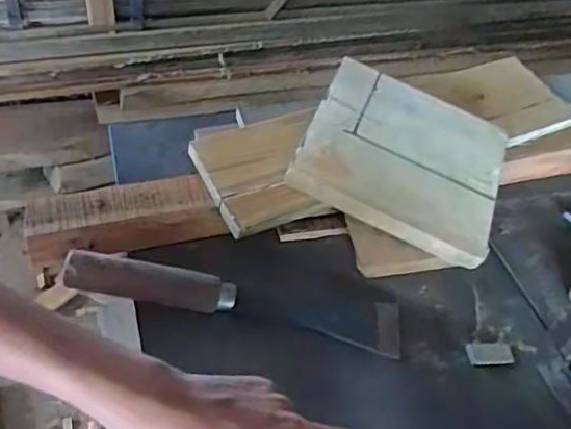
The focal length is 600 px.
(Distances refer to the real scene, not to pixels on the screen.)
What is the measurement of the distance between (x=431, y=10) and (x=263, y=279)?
124.3 centimetres

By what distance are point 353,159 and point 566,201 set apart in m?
0.247

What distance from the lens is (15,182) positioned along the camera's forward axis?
141.3cm

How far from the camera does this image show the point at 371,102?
0.546 metres

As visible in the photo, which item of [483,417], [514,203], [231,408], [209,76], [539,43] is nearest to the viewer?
[231,408]

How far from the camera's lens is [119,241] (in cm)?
49.6

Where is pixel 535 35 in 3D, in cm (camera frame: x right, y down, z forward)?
(65.5, -46.9, 158.0)

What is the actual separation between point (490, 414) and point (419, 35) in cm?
128.9

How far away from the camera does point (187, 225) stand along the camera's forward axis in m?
0.516

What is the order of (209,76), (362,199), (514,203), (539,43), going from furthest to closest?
(539,43) → (209,76) → (514,203) → (362,199)

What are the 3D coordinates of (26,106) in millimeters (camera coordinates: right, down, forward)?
(-758, -315, 1726)

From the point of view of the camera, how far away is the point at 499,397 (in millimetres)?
449

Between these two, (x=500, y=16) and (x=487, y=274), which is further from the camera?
(x=500, y=16)

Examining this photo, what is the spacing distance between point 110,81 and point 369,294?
3.571 feet

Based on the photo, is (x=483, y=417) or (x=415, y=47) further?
(x=415, y=47)

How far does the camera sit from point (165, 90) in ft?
4.704

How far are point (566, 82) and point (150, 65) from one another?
993mm

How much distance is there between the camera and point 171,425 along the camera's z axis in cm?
29.6

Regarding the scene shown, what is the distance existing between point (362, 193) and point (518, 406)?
19.8 centimetres

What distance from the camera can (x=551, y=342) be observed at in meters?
0.488

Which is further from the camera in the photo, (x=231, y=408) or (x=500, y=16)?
(x=500, y=16)

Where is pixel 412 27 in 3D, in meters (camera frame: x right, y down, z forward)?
(0.326, -0.480, 1.539)

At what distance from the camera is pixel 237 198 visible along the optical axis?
50.8 cm
